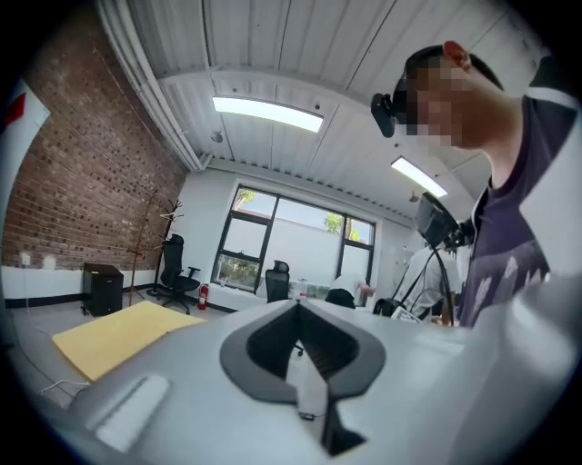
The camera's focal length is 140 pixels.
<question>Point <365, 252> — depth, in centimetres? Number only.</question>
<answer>314.6</answer>
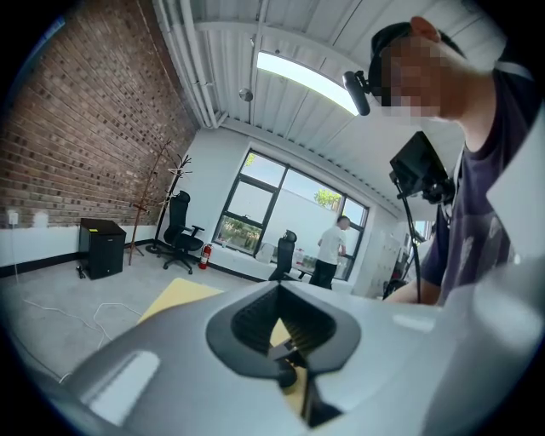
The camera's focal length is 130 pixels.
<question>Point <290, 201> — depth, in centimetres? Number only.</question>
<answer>279.5</answer>
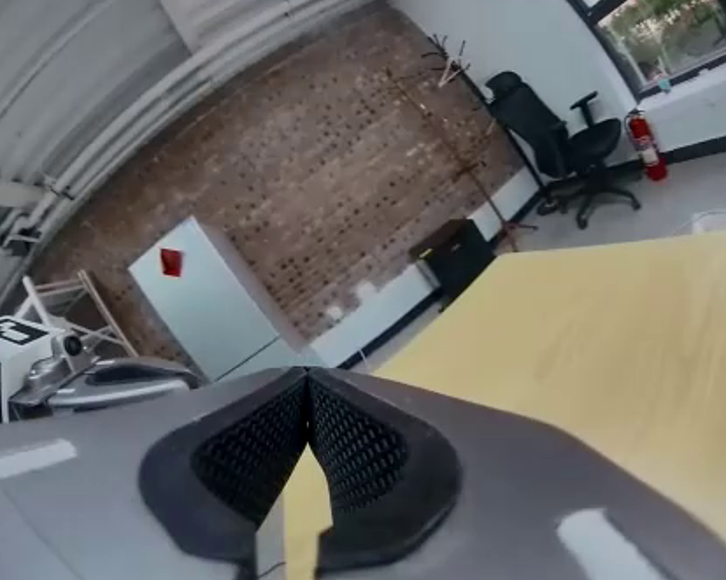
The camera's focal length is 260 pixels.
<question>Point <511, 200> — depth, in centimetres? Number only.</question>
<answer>225.2</answer>
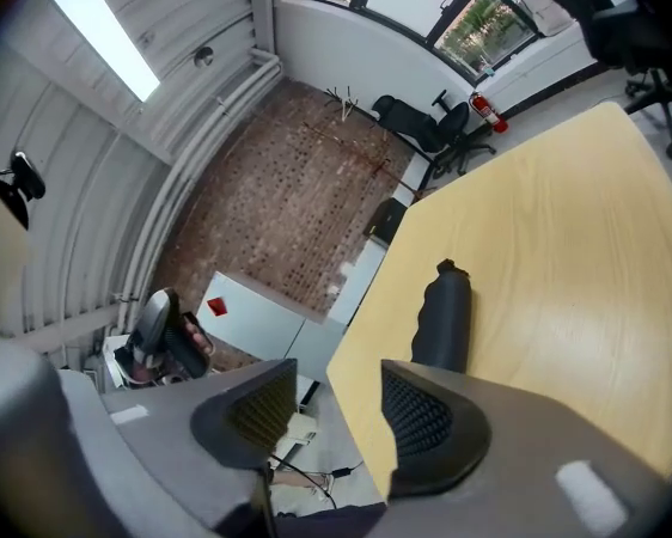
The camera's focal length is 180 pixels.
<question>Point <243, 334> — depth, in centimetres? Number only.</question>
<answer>135.5</answer>
